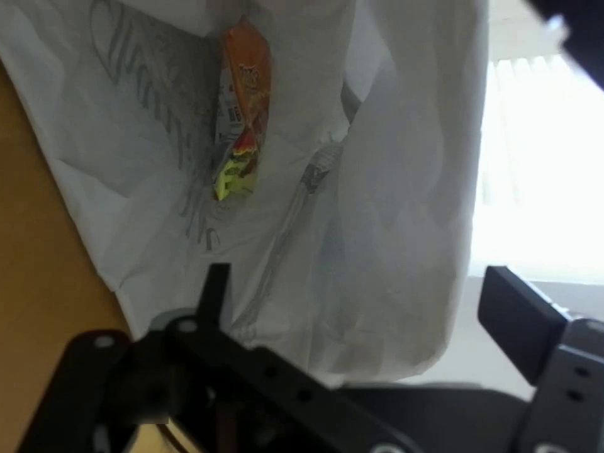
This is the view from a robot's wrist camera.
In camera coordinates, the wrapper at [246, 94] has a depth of 13.1 inches.
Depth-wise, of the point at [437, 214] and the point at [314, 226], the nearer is the point at [437, 214].
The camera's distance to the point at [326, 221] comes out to 14.7 inches.
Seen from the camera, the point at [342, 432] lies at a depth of 2.9 inches.
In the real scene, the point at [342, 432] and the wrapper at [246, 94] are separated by 11.6 inches, point to point.
